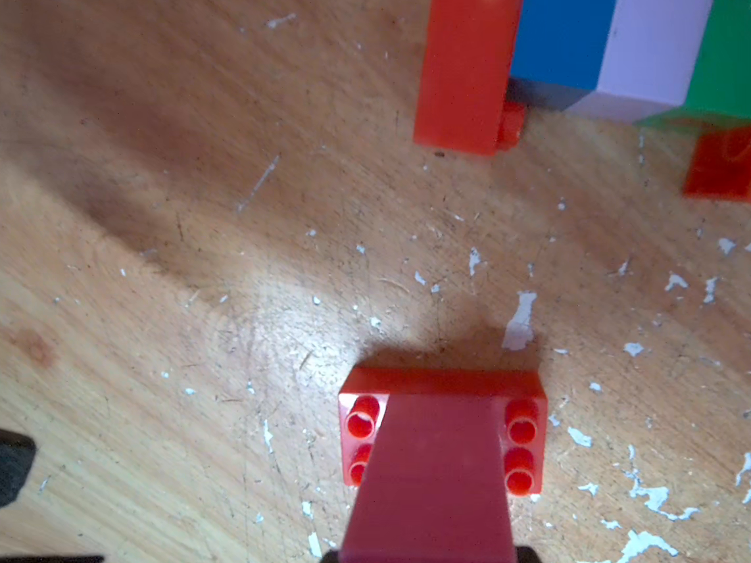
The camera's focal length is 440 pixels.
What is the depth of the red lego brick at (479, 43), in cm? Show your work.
Physical span ≈ 1.9 cm
Edge pixels: (426, 40), (514, 46)
Span in the image = √((514 − 426)² + (46 − 40)²) = 88 px
Distance from the camera = focal length × physical span ÷ span in the image = 440 × 1.9 ÷ 88 = 9.5 cm
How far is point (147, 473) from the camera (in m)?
0.175
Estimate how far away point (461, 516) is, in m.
0.083
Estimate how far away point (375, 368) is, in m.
0.154
